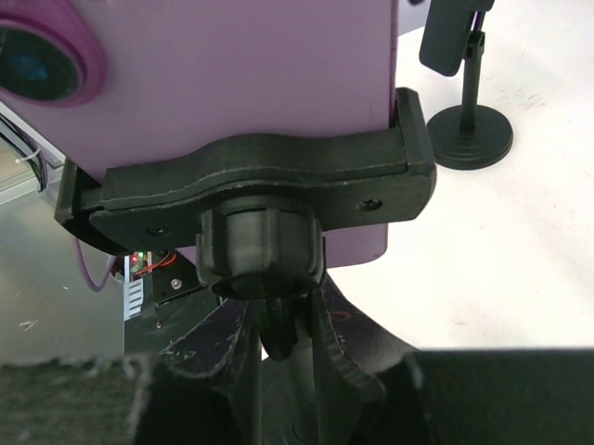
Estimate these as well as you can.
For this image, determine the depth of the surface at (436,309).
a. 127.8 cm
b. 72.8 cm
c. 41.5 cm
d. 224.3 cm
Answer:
c
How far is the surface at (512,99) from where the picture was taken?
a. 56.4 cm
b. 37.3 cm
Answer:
a
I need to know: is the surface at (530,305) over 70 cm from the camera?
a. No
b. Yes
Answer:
a
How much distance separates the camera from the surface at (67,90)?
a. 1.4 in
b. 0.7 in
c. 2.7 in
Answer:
c
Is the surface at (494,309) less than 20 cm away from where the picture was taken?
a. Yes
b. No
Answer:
b
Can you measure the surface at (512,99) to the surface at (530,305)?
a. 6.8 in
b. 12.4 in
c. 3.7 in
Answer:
b
